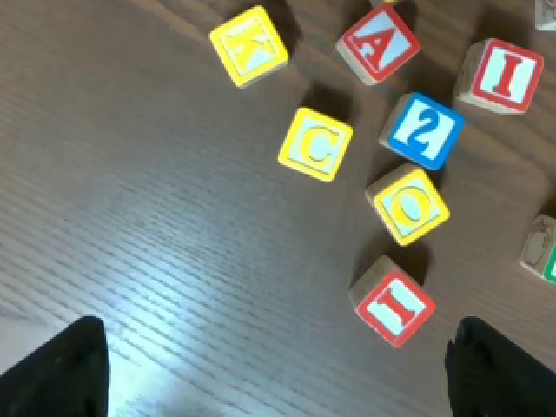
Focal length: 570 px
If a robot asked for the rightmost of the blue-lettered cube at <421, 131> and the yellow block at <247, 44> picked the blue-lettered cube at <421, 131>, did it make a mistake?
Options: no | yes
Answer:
no
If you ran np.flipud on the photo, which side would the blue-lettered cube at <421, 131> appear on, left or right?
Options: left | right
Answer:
right
